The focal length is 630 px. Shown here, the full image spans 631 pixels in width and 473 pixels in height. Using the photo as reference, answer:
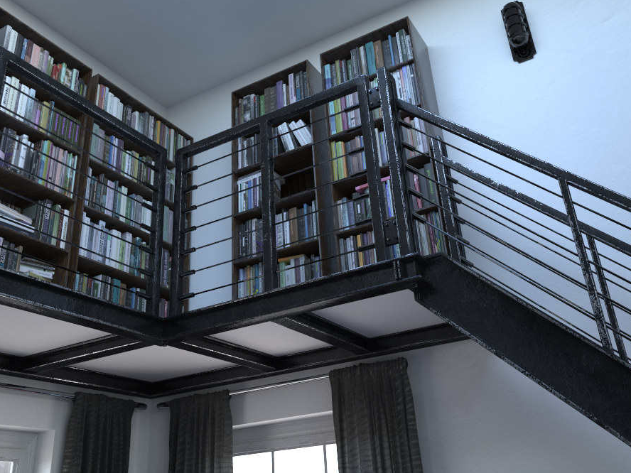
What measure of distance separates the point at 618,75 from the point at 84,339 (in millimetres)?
2768

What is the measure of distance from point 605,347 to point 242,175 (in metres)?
2.35

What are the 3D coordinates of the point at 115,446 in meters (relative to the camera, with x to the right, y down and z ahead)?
(-1.05, 1.10, 3.37)

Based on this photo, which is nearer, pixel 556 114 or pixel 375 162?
pixel 375 162

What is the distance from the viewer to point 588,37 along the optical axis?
312 centimetres

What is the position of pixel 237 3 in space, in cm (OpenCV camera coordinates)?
(-47, -140, 372)

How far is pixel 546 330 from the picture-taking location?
196cm

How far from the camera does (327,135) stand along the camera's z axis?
11.1ft

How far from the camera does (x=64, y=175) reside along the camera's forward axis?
3.26 meters

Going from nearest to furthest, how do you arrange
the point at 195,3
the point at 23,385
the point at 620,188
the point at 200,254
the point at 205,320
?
the point at 205,320, the point at 620,188, the point at 23,385, the point at 195,3, the point at 200,254

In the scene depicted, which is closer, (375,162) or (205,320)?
(375,162)

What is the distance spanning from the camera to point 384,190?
123 inches

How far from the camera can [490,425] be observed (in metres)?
2.78

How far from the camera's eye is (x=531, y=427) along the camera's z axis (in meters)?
2.69

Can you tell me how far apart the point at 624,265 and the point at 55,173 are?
8.79 ft

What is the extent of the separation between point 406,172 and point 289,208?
1.21m

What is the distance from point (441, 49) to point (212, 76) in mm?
1635

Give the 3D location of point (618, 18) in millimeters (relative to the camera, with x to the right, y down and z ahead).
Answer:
(1501, -1078, 3068)

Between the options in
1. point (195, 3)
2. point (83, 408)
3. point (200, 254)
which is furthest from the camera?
point (200, 254)

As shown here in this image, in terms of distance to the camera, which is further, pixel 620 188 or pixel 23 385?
pixel 23 385

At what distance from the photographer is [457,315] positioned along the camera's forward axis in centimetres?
212

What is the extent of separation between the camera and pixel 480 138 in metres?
2.27

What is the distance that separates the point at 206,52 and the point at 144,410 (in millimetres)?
2265
